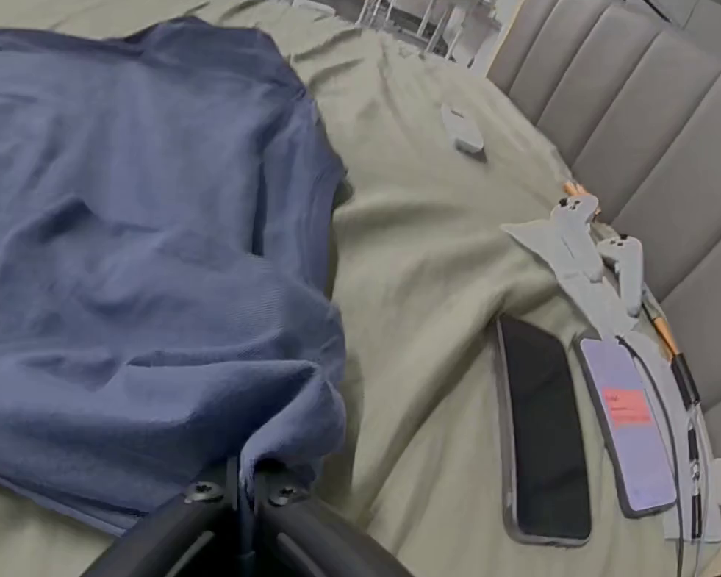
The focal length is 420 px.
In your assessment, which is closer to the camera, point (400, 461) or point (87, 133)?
point (400, 461)

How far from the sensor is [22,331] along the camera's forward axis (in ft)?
0.479

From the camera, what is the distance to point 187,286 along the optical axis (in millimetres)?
188

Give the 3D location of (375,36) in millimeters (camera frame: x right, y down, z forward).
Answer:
(65, -591, 884)

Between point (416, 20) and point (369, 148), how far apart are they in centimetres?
556.3

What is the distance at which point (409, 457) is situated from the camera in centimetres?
20.9

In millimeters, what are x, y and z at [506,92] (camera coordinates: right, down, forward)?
(380, -465, 930)

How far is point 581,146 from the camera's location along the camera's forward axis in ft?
2.273

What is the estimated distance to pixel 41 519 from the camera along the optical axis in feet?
0.355

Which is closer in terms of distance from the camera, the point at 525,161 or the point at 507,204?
the point at 507,204

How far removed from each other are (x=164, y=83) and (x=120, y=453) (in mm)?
364

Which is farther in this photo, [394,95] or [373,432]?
[394,95]

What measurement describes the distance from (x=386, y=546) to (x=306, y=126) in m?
0.341

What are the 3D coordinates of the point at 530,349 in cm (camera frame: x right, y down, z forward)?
(13.0, 4.4, 30.2)

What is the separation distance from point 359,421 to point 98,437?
12.8cm

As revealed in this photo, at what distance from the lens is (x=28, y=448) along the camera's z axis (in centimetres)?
10.8

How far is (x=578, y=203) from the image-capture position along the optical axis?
507 mm

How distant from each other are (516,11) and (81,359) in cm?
120.6

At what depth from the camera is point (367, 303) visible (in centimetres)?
26.6

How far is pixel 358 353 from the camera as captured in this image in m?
0.237

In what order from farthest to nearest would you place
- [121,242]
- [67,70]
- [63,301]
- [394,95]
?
[394,95]
[67,70]
[121,242]
[63,301]

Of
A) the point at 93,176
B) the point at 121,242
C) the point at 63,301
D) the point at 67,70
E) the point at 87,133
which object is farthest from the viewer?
the point at 67,70

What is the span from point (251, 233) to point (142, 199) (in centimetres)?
7.5
